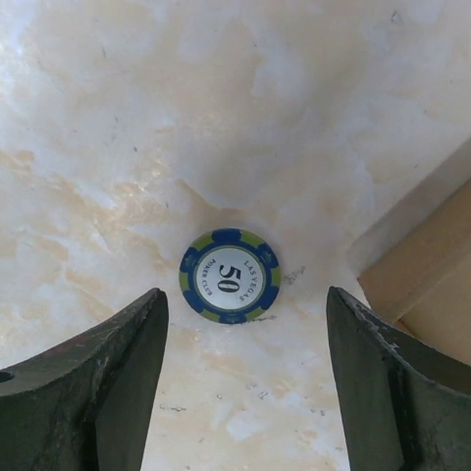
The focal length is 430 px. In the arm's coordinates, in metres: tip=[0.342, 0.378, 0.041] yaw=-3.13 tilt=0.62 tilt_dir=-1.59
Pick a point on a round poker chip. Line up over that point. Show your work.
Round poker chip: at (231, 270)
Where the gripper would land: (246, 277)
Error right in the picture ≈ -0.007 m
Error up in the picture ≈ 0.002 m
Picture right, in the arm's axes = (cos(yaw), sin(yaw)) = (cos(-3.13), sin(-3.13)) = (-1.000, -0.012)
Picture up, in the arm's axes = (-sin(yaw), cos(yaw)) = (0.012, -1.000)
Move = error right × picture right + error up × picture up = -0.007 × (-1.000, -0.012) + 0.002 × (0.012, -1.000) = (0.007, -0.002) m
Target = tip + move = (0.342, 0.378) + (0.007, -0.002) = (0.349, 0.376) m
Length of the move = √(0.007² + (-0.002)²) = 0.007 m
Lined up before moving (within 0.02 m)? 0.007 < 0.02, so yes
